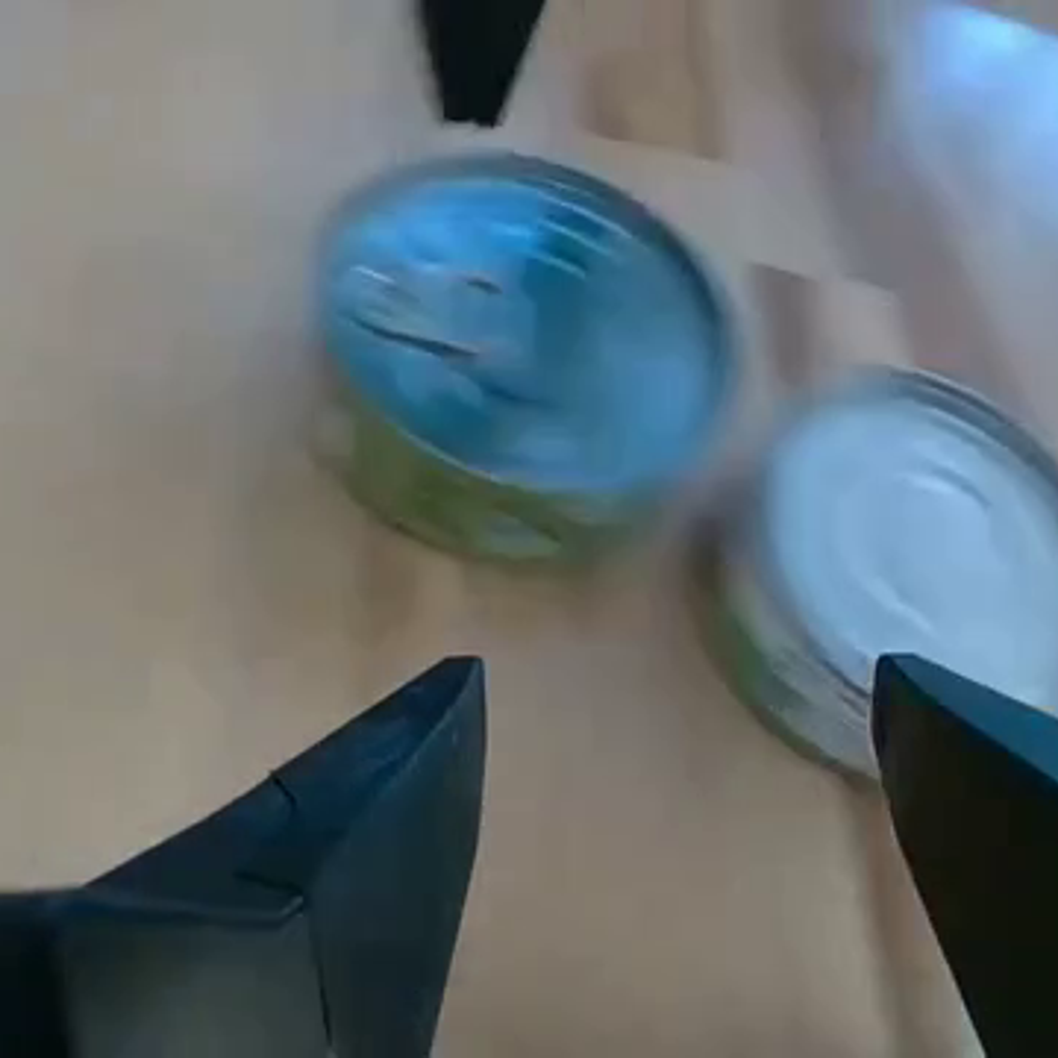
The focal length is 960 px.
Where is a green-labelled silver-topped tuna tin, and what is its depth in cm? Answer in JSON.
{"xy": [521, 324], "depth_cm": 19.6}
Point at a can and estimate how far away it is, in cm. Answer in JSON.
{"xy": [909, 542], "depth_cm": 18.9}
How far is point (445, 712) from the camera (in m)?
0.087
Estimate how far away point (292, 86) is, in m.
0.247
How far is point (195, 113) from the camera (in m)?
0.232
